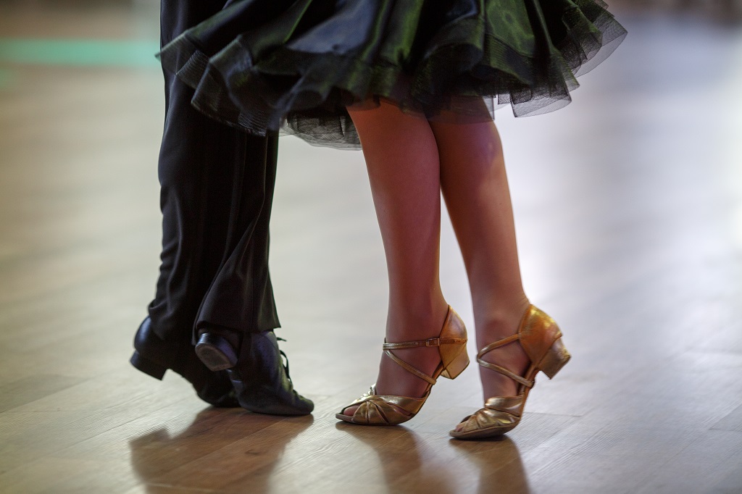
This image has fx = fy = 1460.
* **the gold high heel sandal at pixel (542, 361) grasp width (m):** 0.084
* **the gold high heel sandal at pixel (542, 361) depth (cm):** 194.3
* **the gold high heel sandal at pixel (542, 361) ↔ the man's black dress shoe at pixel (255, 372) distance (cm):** 40.1
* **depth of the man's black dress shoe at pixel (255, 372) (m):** 2.039
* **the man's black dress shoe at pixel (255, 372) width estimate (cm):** 9.8
